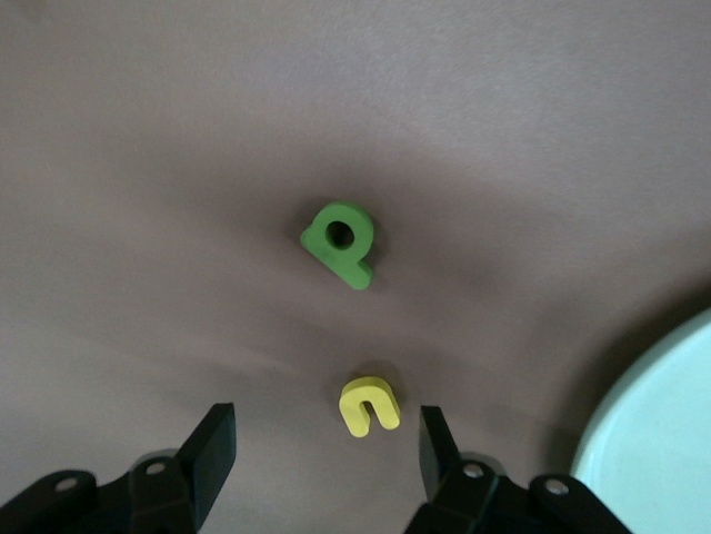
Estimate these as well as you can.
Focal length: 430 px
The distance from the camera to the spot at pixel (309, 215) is 6.7 inches.
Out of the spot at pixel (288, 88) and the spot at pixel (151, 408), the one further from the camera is the spot at pixel (151, 408).
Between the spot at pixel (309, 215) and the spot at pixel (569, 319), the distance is 4.4 inches.
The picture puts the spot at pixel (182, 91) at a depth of 6.4 inches.
